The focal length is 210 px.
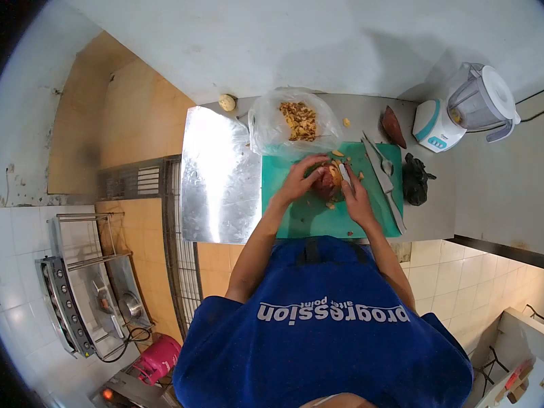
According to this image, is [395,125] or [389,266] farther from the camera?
[395,125]

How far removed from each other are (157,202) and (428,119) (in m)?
1.891

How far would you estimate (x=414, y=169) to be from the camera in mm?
511

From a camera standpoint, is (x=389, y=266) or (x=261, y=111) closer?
(x=389, y=266)

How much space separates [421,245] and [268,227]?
1.409m

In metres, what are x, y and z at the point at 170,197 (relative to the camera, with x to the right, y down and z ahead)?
(-0.852, -0.058, 1.603)

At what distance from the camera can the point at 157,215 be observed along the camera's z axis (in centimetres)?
163.3

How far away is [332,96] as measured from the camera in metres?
0.615

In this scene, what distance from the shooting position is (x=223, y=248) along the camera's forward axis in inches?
62.00

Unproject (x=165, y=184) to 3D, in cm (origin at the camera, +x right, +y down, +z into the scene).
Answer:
(-92.0, -16.8, 161.7)

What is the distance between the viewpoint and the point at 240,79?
53.9 cm

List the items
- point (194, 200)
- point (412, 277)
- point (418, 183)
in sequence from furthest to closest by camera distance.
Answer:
point (412, 277)
point (194, 200)
point (418, 183)

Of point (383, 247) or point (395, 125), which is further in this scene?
point (395, 125)

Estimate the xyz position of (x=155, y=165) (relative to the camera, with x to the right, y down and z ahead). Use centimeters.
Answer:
(-104.9, -34.7, 164.5)

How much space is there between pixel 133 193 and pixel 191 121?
1547 mm

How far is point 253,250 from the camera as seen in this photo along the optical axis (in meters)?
0.476

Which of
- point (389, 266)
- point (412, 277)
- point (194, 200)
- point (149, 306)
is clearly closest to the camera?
point (389, 266)

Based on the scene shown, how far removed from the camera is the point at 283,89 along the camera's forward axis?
56.2 cm

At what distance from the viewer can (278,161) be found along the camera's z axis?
25.20 inches

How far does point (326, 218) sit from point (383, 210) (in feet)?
0.594

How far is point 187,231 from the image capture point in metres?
0.699

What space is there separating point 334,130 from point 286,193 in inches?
9.06

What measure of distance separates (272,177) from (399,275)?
18.14 inches
